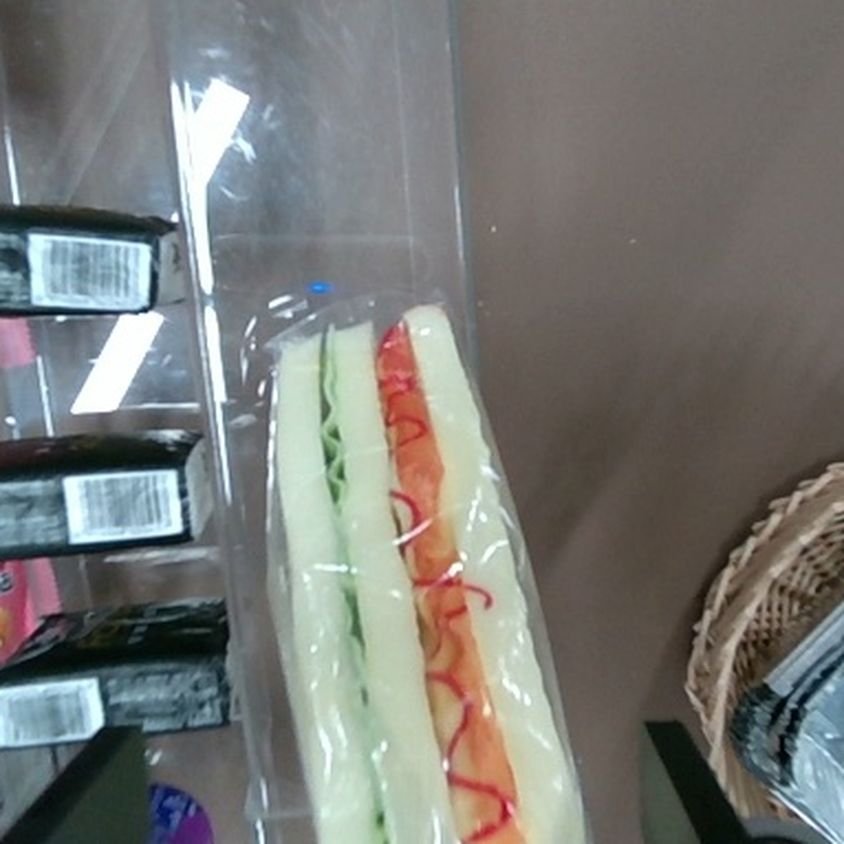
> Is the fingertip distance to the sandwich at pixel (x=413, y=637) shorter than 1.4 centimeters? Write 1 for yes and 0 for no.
0
